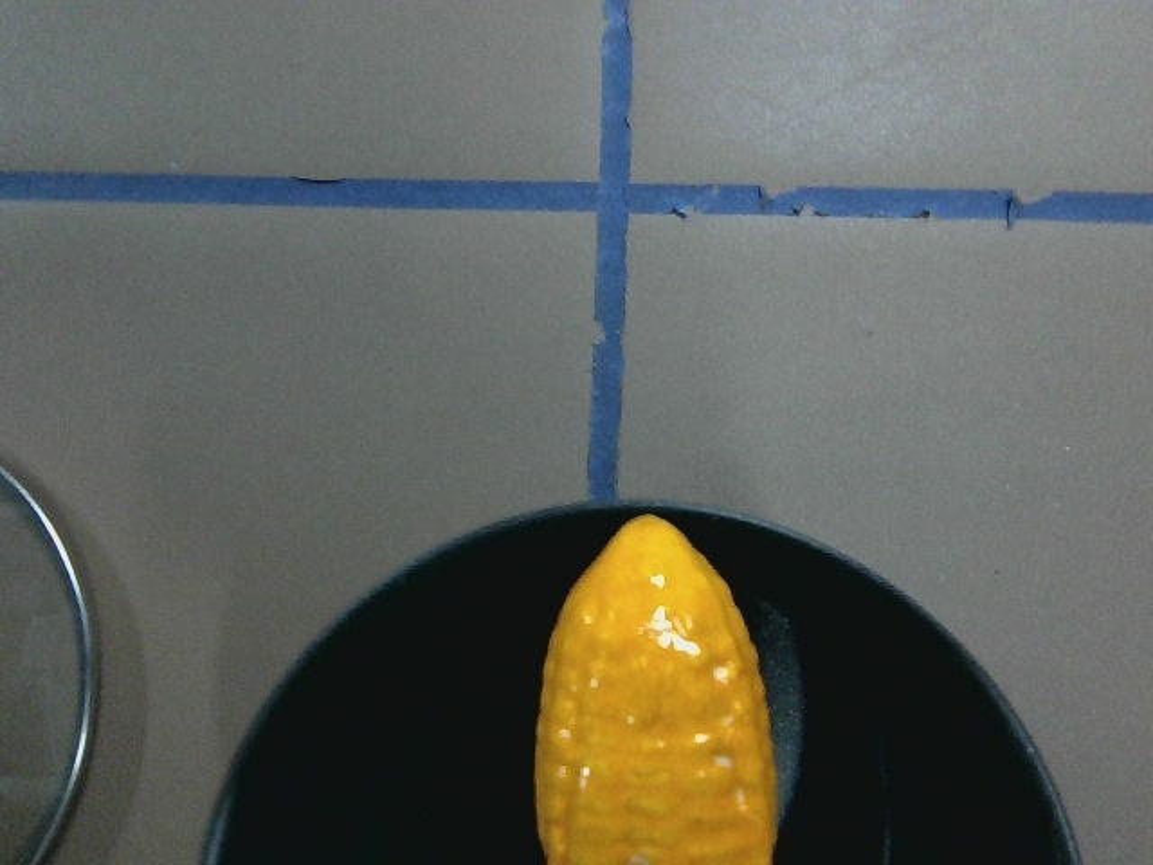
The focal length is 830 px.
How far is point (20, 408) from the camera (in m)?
0.27
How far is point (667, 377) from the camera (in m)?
0.26
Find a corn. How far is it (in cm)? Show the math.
Pixel: (654, 746)
Edges: (543, 689), (764, 689)
Size in the image = 764 - 543 = 221 px
Physical size: about 4.8 cm
Distance = focal length * physical size / size in the image = 830 * 4.8 / 221 = 18.0 cm
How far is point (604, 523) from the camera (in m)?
0.20
